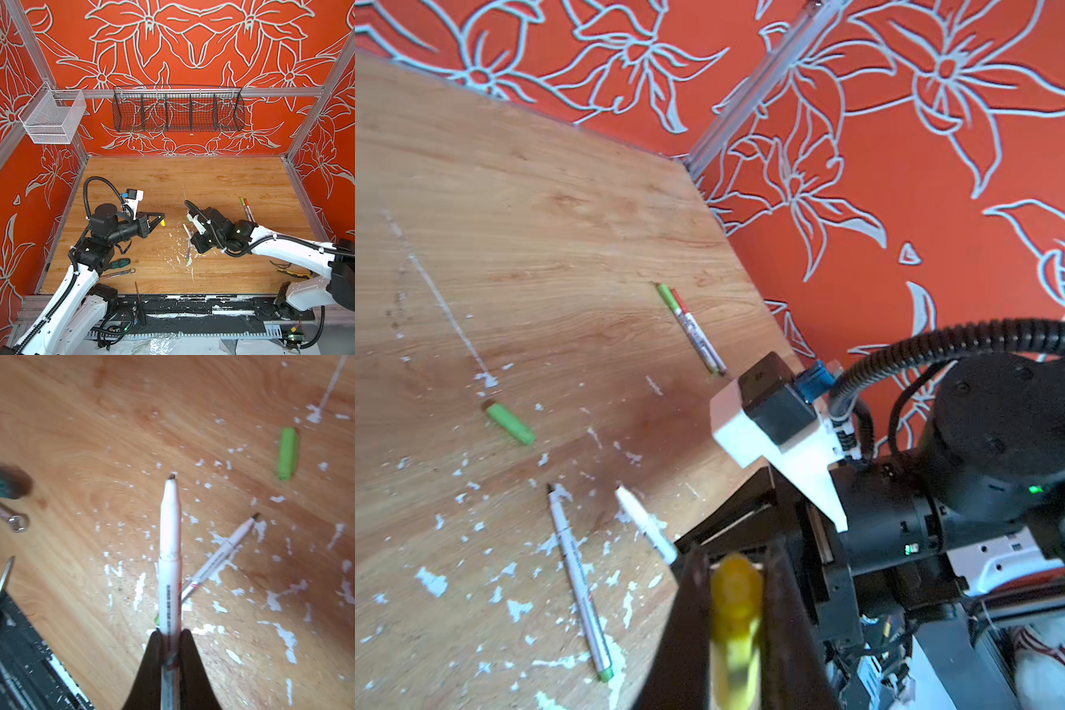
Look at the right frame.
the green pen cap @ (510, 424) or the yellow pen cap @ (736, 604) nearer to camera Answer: yellow pen cap
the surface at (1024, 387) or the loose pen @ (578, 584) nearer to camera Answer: surface at (1024, 387)
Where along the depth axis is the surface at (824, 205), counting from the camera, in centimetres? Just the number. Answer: 77.3
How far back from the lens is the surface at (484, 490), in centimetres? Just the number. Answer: 30.5
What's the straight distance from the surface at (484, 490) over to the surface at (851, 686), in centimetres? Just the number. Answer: 43.7
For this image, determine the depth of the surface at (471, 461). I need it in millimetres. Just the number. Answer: 308
